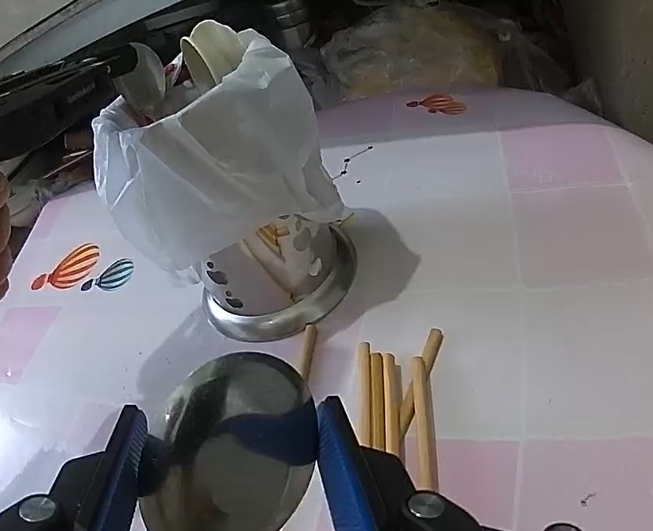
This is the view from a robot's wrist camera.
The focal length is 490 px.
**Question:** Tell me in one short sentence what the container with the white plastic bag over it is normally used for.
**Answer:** It is normally used for holding kitchen utensils such as spoons and chopsticks.

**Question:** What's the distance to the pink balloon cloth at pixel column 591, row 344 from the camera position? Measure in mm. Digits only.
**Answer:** 249

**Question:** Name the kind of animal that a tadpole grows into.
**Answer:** A frog or toad

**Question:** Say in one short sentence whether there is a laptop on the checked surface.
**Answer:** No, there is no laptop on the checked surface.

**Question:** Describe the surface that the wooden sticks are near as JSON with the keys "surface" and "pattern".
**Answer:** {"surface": "table or tabletop covering", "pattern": "pink and white checks with balloon pictures"}

